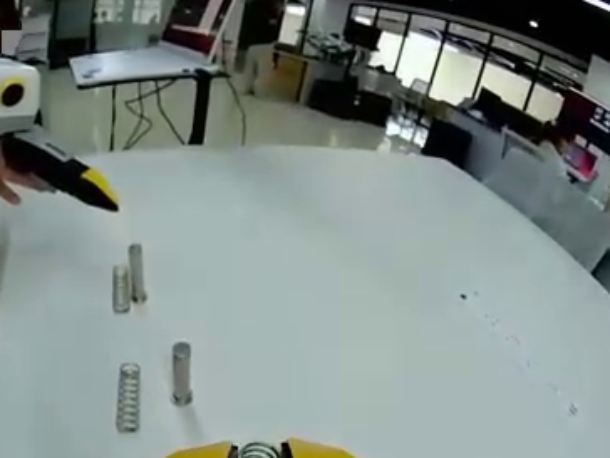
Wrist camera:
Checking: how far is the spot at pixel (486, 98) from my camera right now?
Approximately 435.9cm
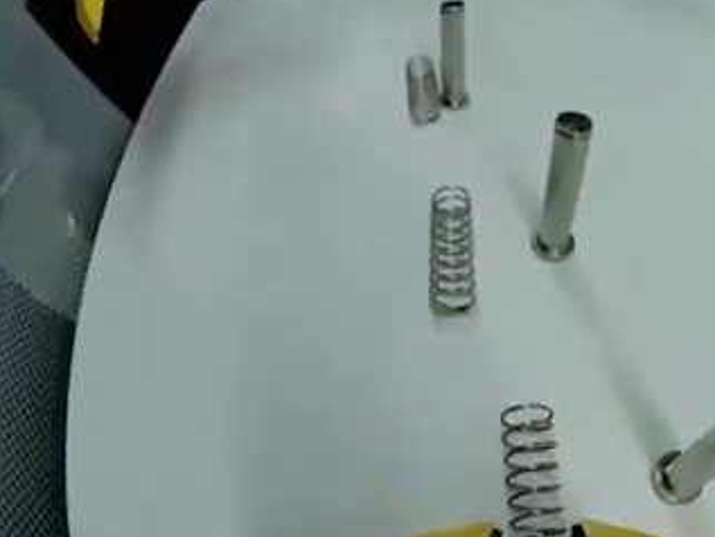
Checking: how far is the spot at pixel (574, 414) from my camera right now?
Approximately 12.7cm
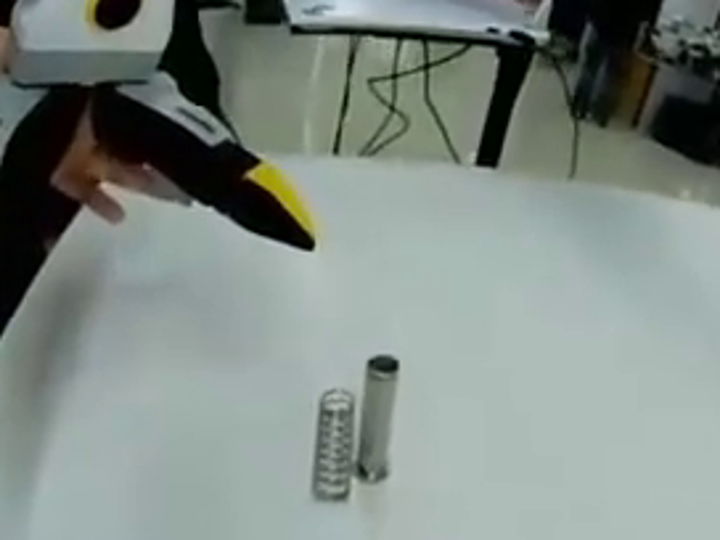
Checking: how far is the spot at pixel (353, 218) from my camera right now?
Approximately 43.6cm
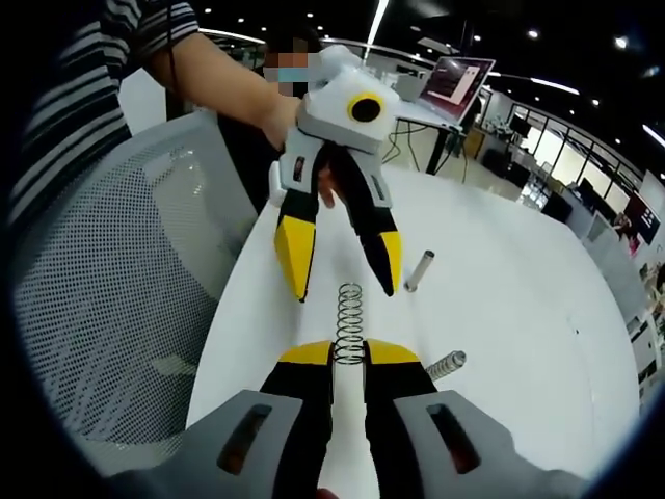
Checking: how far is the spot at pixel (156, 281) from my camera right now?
Approximately 15.0cm
